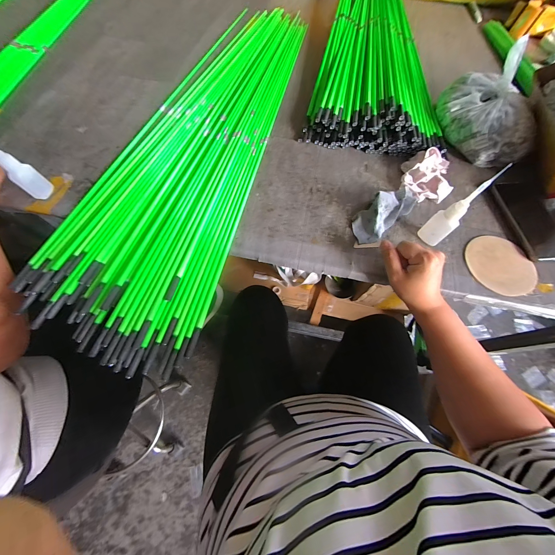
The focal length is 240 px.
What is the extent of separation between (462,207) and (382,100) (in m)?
0.291

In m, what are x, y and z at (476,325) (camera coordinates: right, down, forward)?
(0.909, 0.221, 1.083)

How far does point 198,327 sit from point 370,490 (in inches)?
9.81

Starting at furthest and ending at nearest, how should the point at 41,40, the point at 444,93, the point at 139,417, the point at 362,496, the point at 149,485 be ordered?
1. the point at 139,417
2. the point at 149,485
3. the point at 41,40
4. the point at 444,93
5. the point at 362,496

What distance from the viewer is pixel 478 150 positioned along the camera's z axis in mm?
442

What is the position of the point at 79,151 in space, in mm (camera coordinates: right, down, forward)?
(-387, -247, 463)

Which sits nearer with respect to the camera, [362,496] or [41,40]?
[362,496]

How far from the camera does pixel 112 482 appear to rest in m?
0.898

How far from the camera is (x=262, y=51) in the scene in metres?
0.605

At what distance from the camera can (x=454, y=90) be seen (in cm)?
47.9

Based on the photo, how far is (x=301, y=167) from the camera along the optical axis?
0.463 m

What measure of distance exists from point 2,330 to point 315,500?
449 mm

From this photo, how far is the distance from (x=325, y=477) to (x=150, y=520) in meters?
1.090

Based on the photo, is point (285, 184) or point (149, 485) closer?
point (285, 184)

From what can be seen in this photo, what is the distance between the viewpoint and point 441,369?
323 mm

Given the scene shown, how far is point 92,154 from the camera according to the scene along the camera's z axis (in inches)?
18.20

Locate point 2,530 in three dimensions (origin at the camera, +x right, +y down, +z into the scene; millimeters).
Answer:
(-151, 138, 130)

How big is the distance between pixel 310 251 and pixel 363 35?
60.7 centimetres

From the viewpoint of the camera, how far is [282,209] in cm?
41.8

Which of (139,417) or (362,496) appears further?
(139,417)

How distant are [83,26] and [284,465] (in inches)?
43.90

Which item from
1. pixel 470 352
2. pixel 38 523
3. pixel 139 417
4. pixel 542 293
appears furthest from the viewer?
pixel 139 417

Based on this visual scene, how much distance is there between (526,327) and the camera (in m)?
1.025
